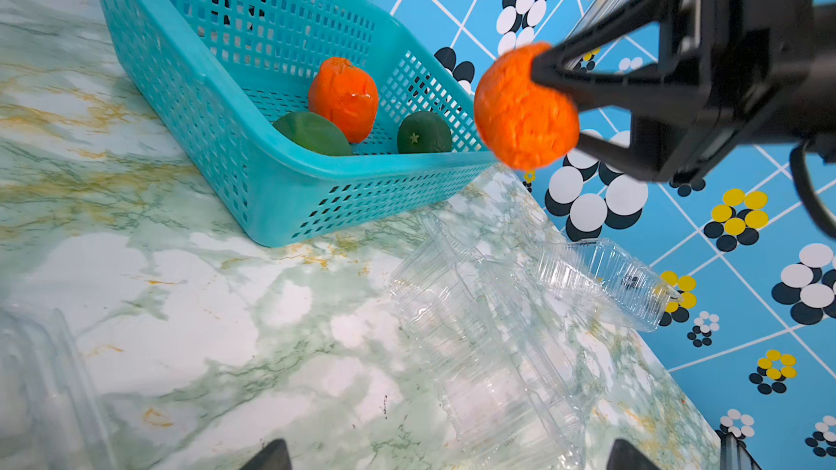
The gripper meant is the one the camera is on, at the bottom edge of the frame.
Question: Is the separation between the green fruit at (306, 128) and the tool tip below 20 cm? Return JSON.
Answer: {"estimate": false}

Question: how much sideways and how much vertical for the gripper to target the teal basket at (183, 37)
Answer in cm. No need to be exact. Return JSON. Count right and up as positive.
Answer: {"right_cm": -13, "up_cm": 11}

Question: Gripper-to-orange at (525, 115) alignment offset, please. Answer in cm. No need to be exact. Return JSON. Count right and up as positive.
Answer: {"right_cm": 4, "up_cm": 8}

